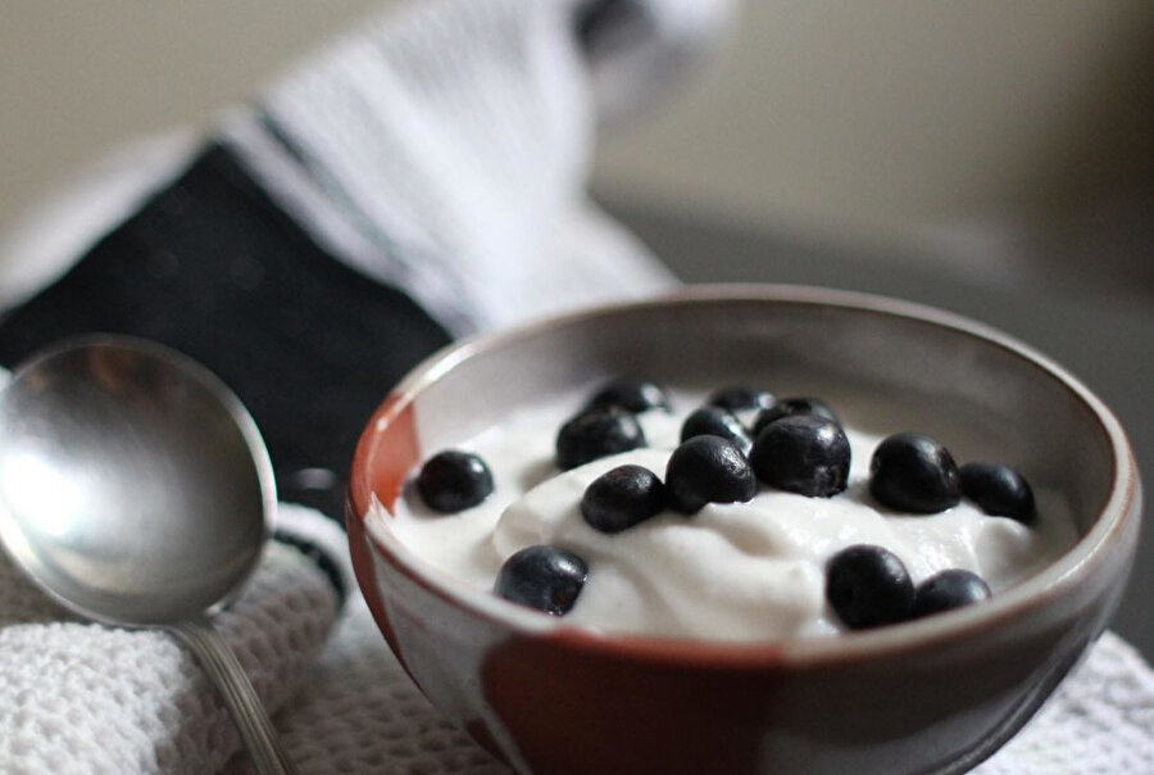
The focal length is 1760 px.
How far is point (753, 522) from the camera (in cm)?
29.0
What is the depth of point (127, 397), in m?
0.362
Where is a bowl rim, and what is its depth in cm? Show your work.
Location: (771, 649)
Opposite edges: (348, 495), (1136, 508)
Apparent size = √((1136 - 348)² + (508 - 495)²) = 788 px
Real size ≈ 12.1 cm
Distance = focal length · real size / apparent size = 1760 · 12.1 / 788 = 27.0 cm
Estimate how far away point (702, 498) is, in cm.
29.6
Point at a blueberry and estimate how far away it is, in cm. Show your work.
Location: (543, 579)
Opposite edges: (496, 579), (585, 579)
Apparent size = 585 - 496 = 89 px
Real size ≈ 1.4 cm
Distance = focal length · real size / apparent size = 1760 · 1.4 / 89 = 27.7 cm
